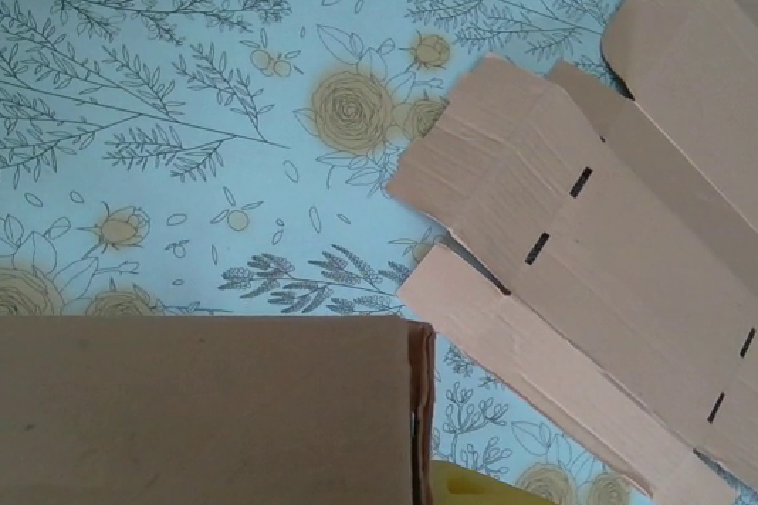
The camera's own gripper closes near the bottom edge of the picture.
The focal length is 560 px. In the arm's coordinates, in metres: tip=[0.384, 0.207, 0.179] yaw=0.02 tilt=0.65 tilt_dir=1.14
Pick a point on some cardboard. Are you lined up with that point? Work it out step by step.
Cardboard: pixel (628, 224)
Spot straight below the gripper: (285, 412)
Offset right in the image ≈ 0.181 m
Offset up in the image ≈ 0.091 m
Image right, in the arm's axes = (cos(yaw), sin(yaw)) = (cos(0.02), sin(0.02)) = (1.000, 0.020)
Image up, in the arm's axes = (-sin(yaw), cos(yaw)) = (-0.020, 1.000)
Move = offset right × image right + offset up × image up = 0.181 × (1.000, 0.020) + 0.091 × (-0.020, 1.000) = (0.179, 0.095) m
Target = tip + move = (0.384, 0.207) + (0.179, 0.095) = (0.563, 0.302) m
Distance to move = √(0.179² + 0.095²) = 0.203 m
Lined up (within 0.02 m)? 0.203 ≥ 0.02, so no
